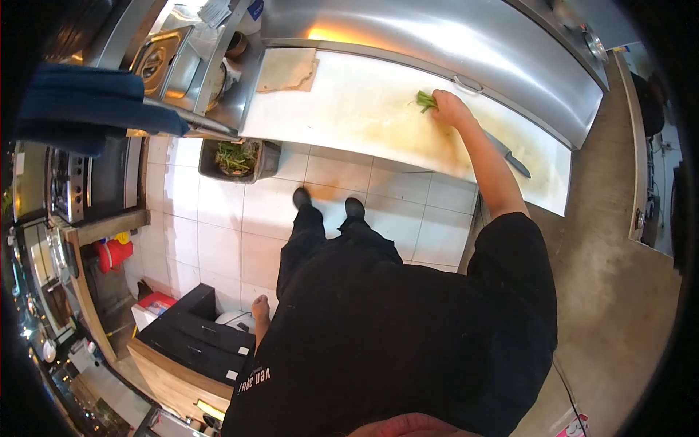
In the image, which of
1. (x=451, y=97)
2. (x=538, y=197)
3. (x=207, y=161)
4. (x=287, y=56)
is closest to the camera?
(x=451, y=97)

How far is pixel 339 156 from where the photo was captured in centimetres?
129.6

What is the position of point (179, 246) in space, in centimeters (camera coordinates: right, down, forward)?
(-126.5, 21.6, 137.3)

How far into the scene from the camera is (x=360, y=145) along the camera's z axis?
0.534 meters

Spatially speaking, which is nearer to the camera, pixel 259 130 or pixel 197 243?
pixel 259 130

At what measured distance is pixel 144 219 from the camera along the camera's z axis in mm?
1253

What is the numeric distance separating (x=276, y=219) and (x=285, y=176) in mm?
267

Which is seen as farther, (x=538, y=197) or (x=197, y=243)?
(x=197, y=243)

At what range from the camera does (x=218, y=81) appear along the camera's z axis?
0.497 m

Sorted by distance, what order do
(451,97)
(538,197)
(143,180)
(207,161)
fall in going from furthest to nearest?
(143,180) > (207,161) > (538,197) > (451,97)

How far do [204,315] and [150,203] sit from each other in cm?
100.5

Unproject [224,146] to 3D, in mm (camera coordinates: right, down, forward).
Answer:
(-582, -345, 935)

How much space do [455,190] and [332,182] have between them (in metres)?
0.750

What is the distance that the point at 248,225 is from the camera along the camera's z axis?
1.365 metres

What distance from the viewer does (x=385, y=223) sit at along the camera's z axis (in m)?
1.403

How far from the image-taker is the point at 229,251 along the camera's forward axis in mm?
1398

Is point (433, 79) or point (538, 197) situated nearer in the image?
point (433, 79)

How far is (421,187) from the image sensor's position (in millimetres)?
1337

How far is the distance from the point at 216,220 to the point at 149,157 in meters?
0.839

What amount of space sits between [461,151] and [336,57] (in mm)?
424

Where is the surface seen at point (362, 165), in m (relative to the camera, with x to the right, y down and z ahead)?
(0.103, -0.310, 1.299)

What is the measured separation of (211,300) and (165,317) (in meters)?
0.410

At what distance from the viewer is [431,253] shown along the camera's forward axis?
1456mm
